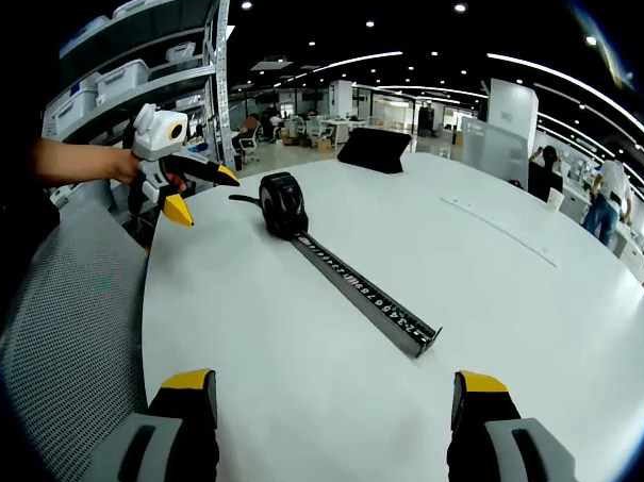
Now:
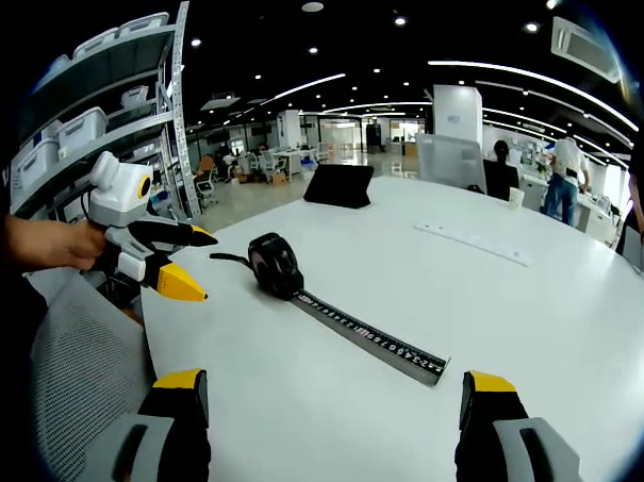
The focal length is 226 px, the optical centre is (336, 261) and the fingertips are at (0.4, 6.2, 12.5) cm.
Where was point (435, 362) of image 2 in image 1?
[423, 330]
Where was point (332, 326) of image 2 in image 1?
[324, 270]
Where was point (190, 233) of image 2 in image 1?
[215, 172]
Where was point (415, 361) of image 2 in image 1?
[400, 323]
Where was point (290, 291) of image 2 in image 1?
[291, 230]
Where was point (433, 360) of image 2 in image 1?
[422, 327]
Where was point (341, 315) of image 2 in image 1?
[334, 260]
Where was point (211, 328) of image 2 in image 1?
[209, 256]
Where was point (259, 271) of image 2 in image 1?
[266, 209]
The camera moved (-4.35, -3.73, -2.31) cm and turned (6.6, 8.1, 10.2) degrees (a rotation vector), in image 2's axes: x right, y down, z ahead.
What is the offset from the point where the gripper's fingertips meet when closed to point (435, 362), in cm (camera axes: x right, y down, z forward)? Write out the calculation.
In image 1: (423, 330)
Lens distortion: too large to triangulate
Depth by eye ≈ 20.6 cm
Right of the camera ≈ 10.6 cm
Down from the camera ≈ 10.8 cm
Offset = (right, down, depth) - fingertips = (10.6, 10.8, 20.6) - (0.4, 6.2, 12.5) = (10.2, 4.6, 8.1) cm
Between the fingers? no
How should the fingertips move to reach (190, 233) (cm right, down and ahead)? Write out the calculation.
In image 1: (215, 172)
Lens distortion: too large to triangulate
Depth by eye ≈ 26.1 cm
Right of the camera ≈ -20.1 cm
Down from the camera ≈ -3.9 cm
Offset = (right, down, depth) - fingertips = (-20.1, -3.9, 26.1) - (0.4, 6.2, 12.5) = (-20.5, -10.1, 13.6) cm
Between the fingers? no
